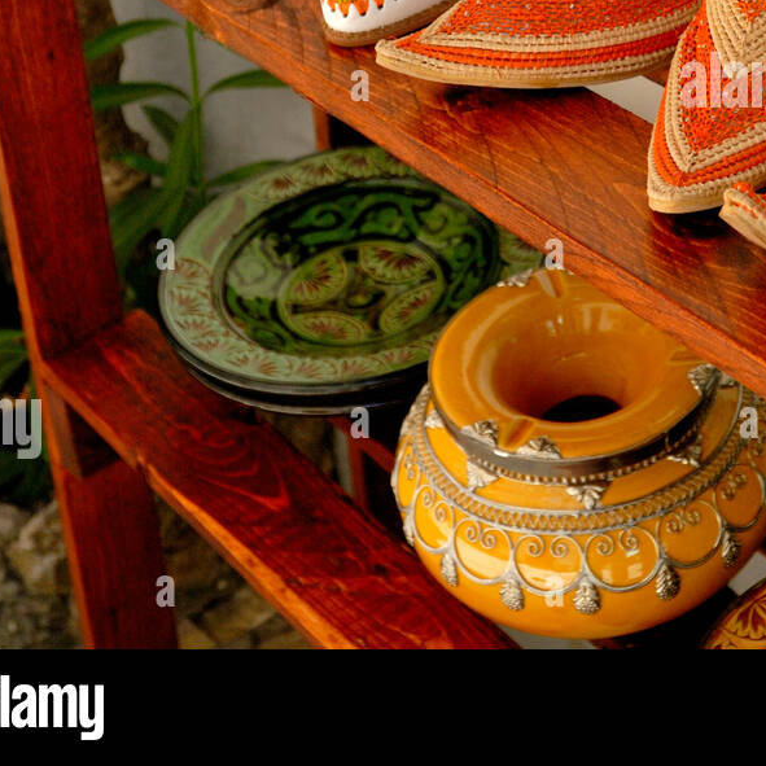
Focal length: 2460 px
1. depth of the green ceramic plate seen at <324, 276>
Around 5.4 feet
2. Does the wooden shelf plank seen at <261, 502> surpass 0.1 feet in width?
Yes
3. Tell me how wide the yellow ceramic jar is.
Around 0.7 feet
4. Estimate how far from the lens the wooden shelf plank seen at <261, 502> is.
Around 5.0 feet
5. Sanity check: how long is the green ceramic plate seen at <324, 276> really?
Around 0.8 feet
